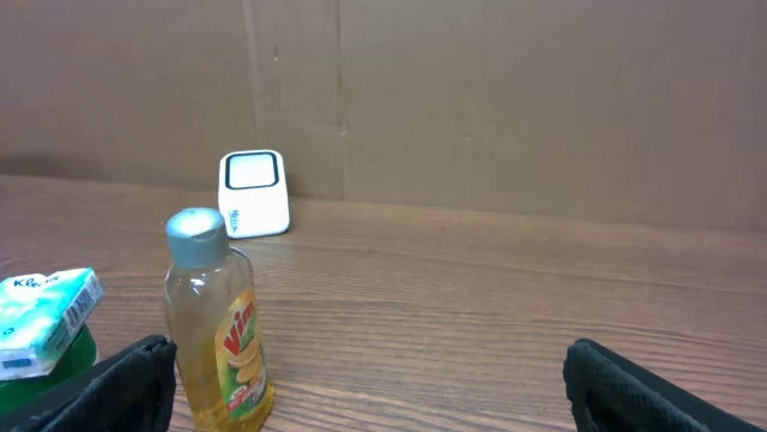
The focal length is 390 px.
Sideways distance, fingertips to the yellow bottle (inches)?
Left: 3.9 in.
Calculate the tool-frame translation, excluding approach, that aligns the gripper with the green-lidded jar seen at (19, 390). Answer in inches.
Left: 8.1 in, down: 4.4 in.
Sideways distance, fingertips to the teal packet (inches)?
Left: 7.8 in.
